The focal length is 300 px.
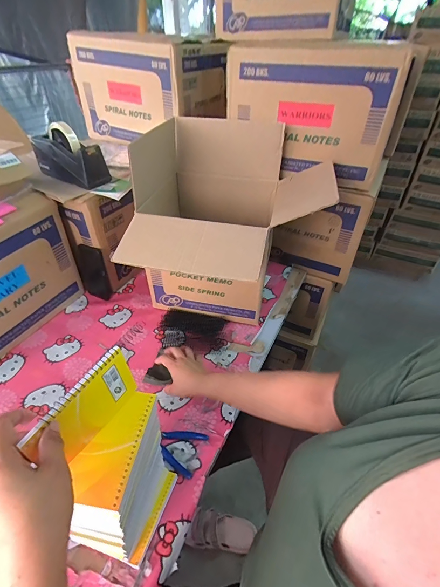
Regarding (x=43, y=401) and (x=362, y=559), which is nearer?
(x=362, y=559)

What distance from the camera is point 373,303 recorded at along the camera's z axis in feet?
6.612

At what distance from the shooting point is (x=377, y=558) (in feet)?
0.665

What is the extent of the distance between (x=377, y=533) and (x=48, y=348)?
76.6 centimetres

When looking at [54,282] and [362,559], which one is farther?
[54,282]

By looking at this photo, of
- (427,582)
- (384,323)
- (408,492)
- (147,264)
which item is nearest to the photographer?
(427,582)

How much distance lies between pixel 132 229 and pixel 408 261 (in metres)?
2.012

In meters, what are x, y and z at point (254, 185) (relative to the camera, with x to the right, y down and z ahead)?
(0.098, -0.304, 0.858)

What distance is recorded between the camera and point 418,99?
161.1cm

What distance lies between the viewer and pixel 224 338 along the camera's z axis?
2.547 feet

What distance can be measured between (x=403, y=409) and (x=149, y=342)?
2.036 ft

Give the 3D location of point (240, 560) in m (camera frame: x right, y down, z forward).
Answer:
(0.069, 0.880, 1.000)

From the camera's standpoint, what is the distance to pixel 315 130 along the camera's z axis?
762mm

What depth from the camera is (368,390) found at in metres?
0.330

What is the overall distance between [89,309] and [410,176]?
6.202 ft

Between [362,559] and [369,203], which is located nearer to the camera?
[362,559]

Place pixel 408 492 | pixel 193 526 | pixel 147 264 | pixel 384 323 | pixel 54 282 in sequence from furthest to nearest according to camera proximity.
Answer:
1. pixel 384 323
2. pixel 193 526
3. pixel 54 282
4. pixel 147 264
5. pixel 408 492

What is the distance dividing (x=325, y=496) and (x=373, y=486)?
4.1cm

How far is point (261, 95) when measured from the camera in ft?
2.480

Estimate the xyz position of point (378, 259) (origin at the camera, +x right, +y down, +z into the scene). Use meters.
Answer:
(1.092, -0.233, 2.092)

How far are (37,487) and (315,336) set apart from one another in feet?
3.490

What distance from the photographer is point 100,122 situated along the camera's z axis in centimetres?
102.6

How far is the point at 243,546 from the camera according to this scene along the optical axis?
1.011 m
